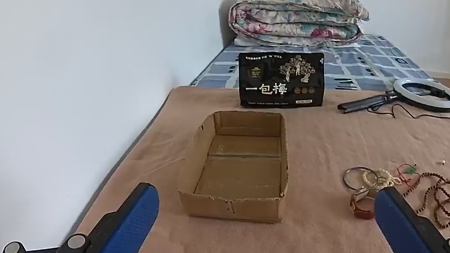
For a 30 cm opening, is the black snack bag narrow enough? (Y/N) -> Y
quick check: the cardboard box near (233,175) or the black snack bag closer to cam? Use a full sentence. -> Of the black snack bag and the cardboard box near (233,175), the one nearer the lens is the cardboard box.
Tell me how long the black snack bag is, end to end. [centimeters] Use a full sentence. -> The length of the black snack bag is about 23.1 cm.
